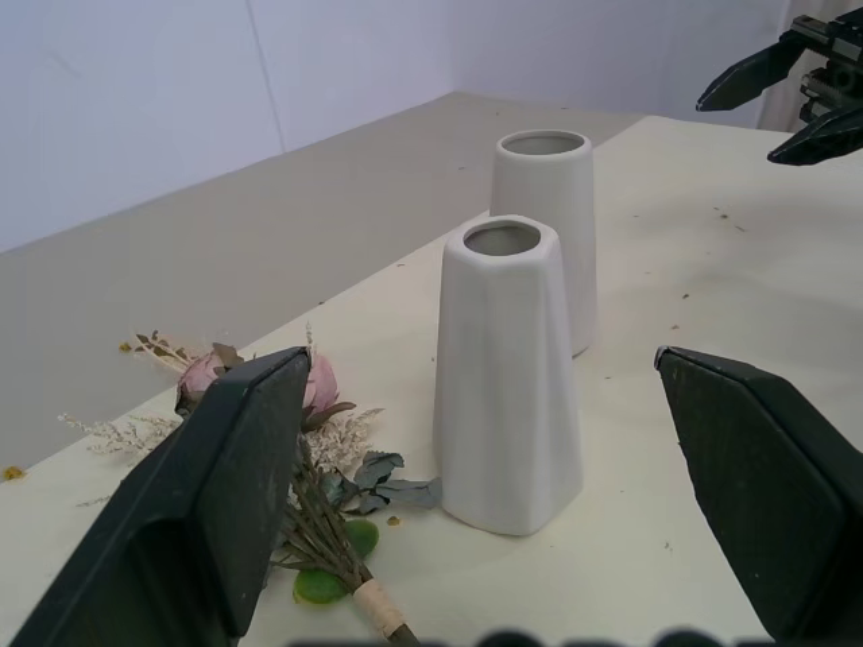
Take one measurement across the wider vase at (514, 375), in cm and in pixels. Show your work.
Physical span ≈ 5.9 cm
Opposite edges: (437, 382), (571, 370)
Span in the image = sqrt((571 - 437)^2 + (382 - 370)^2) = 135 px
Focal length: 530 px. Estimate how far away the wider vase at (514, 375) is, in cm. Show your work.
Distance = focal length * physical span / span in the image = 530 * 5.9 / 135 = 23.2 cm
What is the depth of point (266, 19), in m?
0.740
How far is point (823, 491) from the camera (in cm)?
6.1
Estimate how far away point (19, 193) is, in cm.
59.2
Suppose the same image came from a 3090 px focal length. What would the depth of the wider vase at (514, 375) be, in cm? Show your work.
Distance = focal length * physical span / span in the image = 3090 * 5.9 / 135 = 135.0 cm
